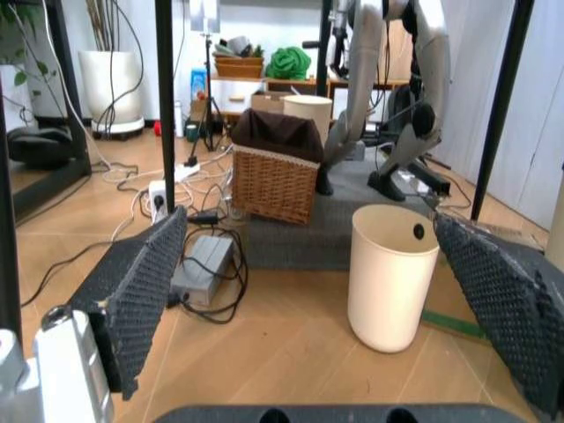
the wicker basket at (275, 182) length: 0.284 m
